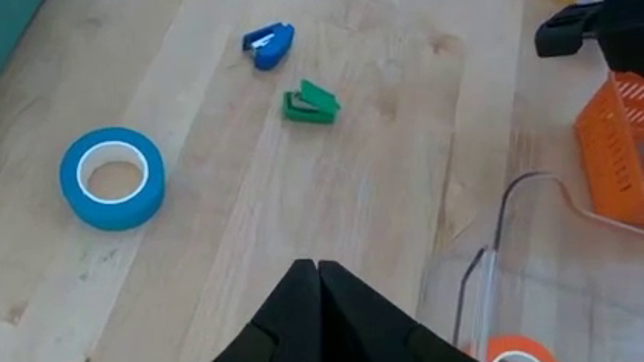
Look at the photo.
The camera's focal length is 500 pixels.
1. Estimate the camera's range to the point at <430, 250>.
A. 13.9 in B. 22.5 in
A.
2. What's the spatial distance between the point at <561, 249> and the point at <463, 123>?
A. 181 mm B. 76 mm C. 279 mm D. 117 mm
D.
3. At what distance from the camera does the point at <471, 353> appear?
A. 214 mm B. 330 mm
B.
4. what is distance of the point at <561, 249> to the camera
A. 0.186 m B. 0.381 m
B.
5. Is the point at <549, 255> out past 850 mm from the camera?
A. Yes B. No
B.
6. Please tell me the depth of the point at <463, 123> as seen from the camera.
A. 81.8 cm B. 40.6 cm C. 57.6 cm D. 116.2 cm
B.
